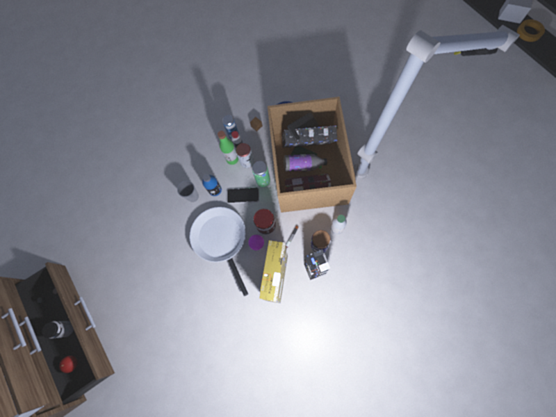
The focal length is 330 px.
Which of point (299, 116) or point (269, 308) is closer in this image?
point (269, 308)

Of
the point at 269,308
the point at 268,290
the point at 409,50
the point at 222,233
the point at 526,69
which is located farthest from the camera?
the point at 526,69

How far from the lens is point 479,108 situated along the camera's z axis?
1559 mm

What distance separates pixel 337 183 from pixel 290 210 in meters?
0.25

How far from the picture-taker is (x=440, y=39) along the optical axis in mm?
859

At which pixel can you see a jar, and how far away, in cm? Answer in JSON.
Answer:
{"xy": [260, 174], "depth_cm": 137.3}

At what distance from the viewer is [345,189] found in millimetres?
1270

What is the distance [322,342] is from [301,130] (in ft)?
2.78

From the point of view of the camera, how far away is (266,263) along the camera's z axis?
3.676 ft

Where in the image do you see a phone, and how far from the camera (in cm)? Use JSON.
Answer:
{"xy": [302, 124], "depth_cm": 138.0}

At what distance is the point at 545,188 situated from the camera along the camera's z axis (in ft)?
4.67

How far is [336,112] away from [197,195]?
71.1 cm

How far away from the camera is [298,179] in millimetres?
1438

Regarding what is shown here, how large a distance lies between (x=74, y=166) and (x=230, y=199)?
0.79 m

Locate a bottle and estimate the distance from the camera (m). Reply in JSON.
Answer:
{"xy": [227, 149], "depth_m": 1.416}

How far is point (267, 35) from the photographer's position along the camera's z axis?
176.9 cm

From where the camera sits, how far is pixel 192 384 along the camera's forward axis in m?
1.29

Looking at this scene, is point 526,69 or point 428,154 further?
point 526,69

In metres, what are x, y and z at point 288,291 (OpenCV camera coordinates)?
(0.041, 0.341, 1.367)

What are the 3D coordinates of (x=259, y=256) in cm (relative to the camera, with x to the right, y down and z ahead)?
(-7.8, 20.6, 141.8)
